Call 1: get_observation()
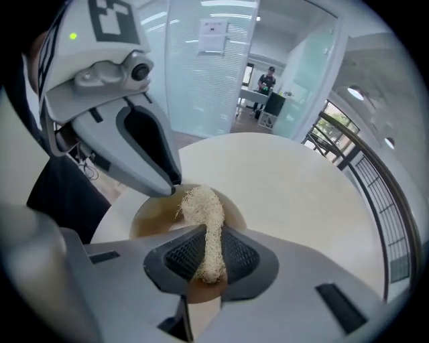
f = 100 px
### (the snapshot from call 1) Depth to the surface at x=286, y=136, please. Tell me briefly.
Roughly 51.9 inches.

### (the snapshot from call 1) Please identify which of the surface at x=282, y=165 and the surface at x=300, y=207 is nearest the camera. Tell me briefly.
The surface at x=300, y=207, by the look of it.

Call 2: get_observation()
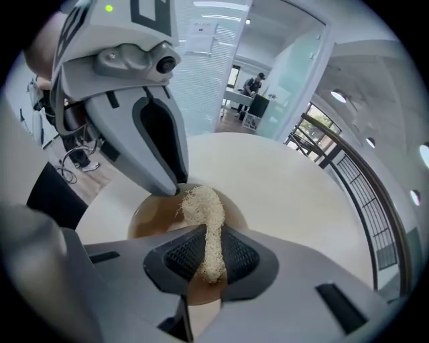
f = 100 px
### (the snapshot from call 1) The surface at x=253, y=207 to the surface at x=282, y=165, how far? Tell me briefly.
Looks like 6.7 inches.

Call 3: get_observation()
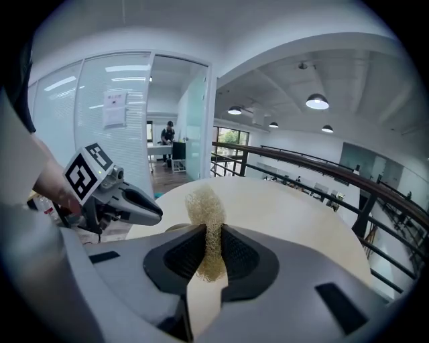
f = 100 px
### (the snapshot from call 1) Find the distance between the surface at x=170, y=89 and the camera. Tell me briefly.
46.9 inches from the camera.

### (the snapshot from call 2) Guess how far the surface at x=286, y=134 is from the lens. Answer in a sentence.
I'd estimate 47.5 inches.

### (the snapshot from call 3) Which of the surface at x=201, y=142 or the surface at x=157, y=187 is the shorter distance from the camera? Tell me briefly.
Should be the surface at x=201, y=142.

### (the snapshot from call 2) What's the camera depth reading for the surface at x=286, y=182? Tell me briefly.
Around 9.2 inches.

